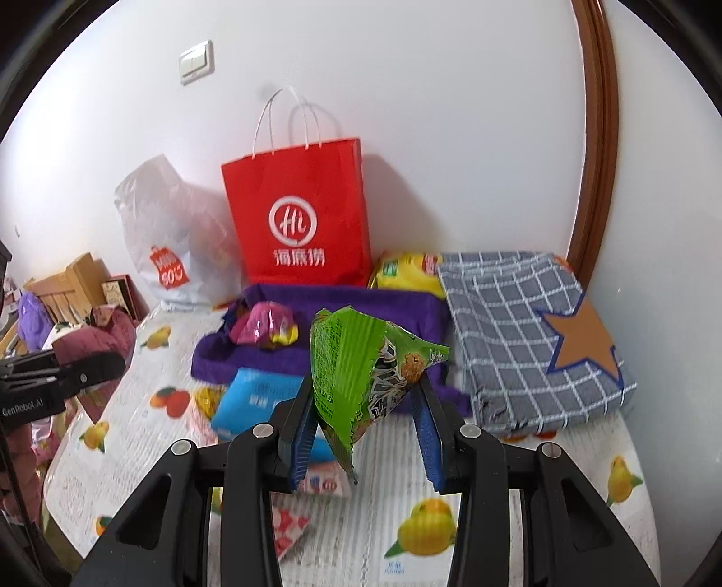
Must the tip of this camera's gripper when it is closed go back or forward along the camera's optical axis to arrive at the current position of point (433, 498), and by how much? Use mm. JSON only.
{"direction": "forward", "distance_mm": 91}

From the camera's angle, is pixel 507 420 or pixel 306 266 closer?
pixel 507 420

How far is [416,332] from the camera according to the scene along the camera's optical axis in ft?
1.345

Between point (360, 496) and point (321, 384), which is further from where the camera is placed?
point (360, 496)

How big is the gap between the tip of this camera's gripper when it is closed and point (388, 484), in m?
0.180

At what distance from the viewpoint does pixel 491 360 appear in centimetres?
30.8

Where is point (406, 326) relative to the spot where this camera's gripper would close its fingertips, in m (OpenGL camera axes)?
(0.061, 0.006, -0.294)

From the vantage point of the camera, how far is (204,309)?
0.506 metres

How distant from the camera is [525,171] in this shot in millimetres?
425

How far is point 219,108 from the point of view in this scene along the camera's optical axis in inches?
15.30

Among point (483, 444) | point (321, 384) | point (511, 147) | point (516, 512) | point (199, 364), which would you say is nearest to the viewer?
point (483, 444)

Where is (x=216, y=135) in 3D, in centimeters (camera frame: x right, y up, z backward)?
(-30.2, 34.6, -42.4)

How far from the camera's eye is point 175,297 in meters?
0.481

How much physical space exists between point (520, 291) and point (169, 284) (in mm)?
664

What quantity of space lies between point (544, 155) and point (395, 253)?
0.371 m

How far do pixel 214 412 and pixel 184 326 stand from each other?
0.280m

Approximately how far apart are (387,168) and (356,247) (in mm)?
168

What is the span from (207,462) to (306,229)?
1.330ft

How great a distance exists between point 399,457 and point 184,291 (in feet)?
1.607

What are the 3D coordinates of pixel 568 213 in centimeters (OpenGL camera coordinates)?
(43.2, 20.0, -45.5)

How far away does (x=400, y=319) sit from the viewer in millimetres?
435

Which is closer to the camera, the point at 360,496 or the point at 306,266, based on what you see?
the point at 360,496

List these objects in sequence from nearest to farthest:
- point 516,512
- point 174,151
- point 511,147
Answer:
point 516,512 → point 511,147 → point 174,151

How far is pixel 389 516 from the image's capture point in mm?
209

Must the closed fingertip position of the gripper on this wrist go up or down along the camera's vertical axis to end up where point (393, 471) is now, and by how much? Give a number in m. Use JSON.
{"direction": "down", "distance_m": 0.132}

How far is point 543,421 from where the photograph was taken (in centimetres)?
24.4

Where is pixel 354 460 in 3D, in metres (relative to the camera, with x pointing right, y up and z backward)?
(-0.013, -0.162, -0.263)
